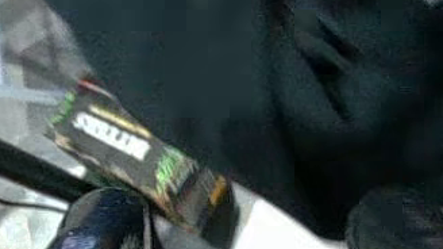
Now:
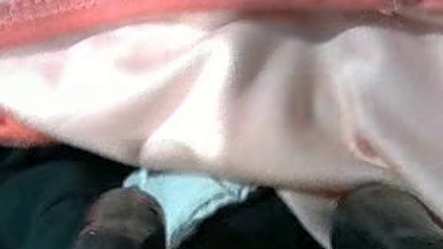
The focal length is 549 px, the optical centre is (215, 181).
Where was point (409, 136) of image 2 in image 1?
out of view
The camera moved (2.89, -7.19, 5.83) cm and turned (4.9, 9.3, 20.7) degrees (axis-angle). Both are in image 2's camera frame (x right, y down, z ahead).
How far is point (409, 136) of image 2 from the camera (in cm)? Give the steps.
In image 1: out of view, so can't triangulate
Estimated depth ≈ 9.9 cm
